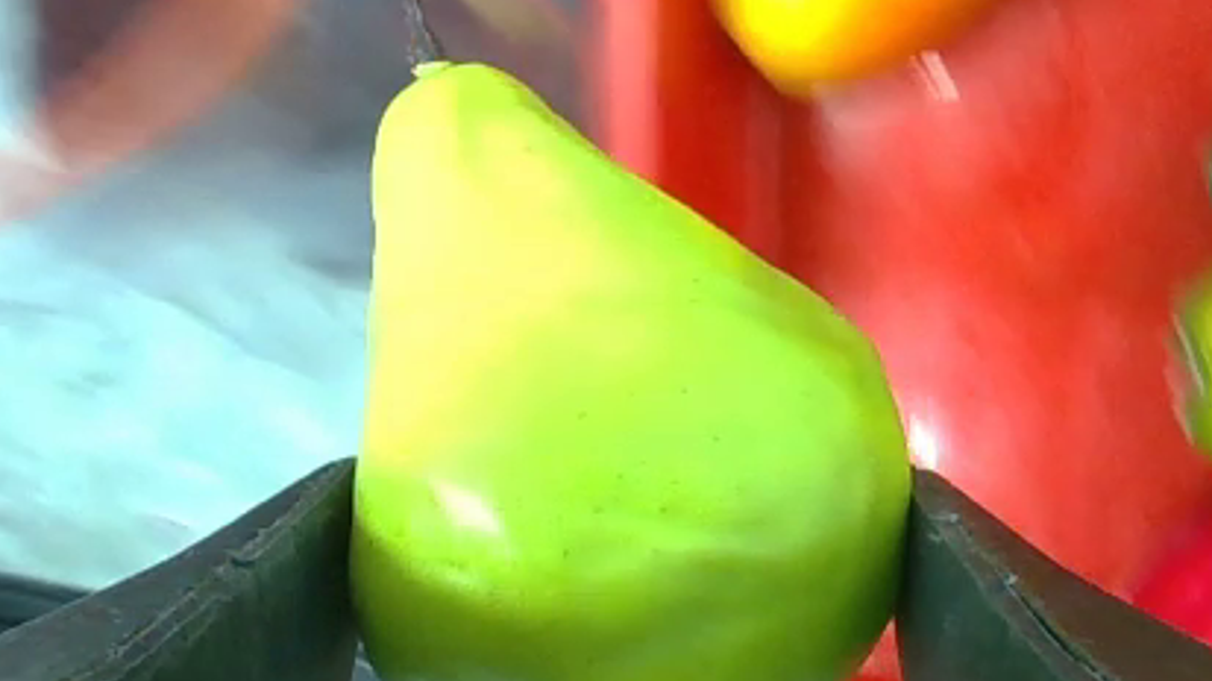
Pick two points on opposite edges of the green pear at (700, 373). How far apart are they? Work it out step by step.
Actual span ≈ 6.0 cm
Endpoints: (368, 354), (887, 385)
Span in pixels = √((887 - 368)² + (385 - 354)²) = 520 px
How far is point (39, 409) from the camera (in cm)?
44.8
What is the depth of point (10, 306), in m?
0.45
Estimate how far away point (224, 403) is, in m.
0.41
